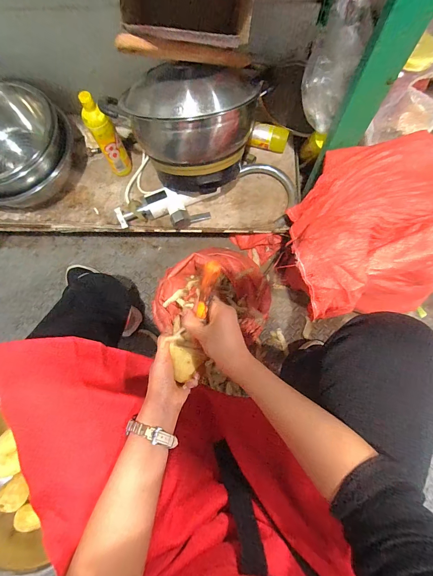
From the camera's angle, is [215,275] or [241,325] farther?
[241,325]

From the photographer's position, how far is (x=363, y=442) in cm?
32.0

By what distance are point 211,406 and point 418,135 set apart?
2.203 ft

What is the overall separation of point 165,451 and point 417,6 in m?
0.669

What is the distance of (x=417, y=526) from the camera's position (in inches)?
10.17

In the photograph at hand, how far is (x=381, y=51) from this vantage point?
0.427 meters

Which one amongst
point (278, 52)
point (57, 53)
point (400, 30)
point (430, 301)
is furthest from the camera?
point (430, 301)

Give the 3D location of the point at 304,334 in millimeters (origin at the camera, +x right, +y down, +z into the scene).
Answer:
(245, 130, 814)

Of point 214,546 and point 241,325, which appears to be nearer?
point 214,546

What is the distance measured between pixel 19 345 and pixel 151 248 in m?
0.583

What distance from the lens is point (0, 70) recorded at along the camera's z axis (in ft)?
2.361

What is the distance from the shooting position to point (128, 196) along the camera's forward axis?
2.598ft

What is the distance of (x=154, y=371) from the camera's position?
0.421m

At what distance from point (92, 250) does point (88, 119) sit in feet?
1.240

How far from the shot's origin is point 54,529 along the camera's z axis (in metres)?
0.343

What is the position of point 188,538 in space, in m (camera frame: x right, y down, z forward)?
(-0.036, 0.321, 0.375)

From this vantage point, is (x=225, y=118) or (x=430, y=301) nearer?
(x=225, y=118)

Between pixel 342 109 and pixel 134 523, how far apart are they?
721 millimetres

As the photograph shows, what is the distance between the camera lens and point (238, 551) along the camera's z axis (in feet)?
1.137

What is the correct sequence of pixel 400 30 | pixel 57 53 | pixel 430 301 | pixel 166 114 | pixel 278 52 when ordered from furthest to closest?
1. pixel 430 301
2. pixel 57 53
3. pixel 278 52
4. pixel 166 114
5. pixel 400 30

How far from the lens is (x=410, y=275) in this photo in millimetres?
552

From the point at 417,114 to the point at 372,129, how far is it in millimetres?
85

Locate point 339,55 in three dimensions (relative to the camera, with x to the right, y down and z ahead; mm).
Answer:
(252, -477, 597)
